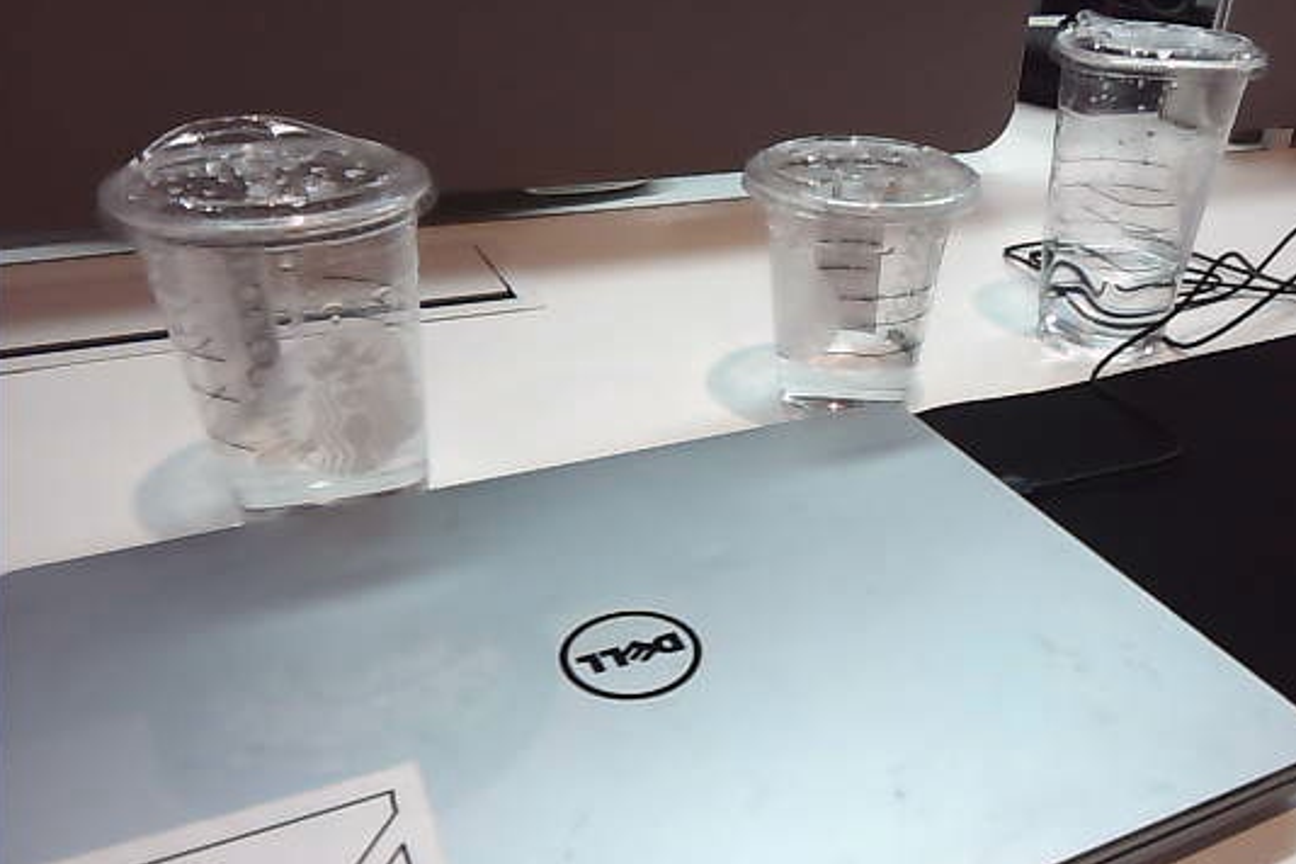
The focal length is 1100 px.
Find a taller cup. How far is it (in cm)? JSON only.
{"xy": [270, 226], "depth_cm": 31.2}
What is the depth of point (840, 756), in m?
0.287
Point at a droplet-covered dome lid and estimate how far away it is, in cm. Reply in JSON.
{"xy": [231, 178], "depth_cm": 33.3}
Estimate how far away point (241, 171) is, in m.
0.339
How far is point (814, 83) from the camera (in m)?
0.745
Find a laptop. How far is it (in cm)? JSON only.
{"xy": [782, 692], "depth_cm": 30.6}
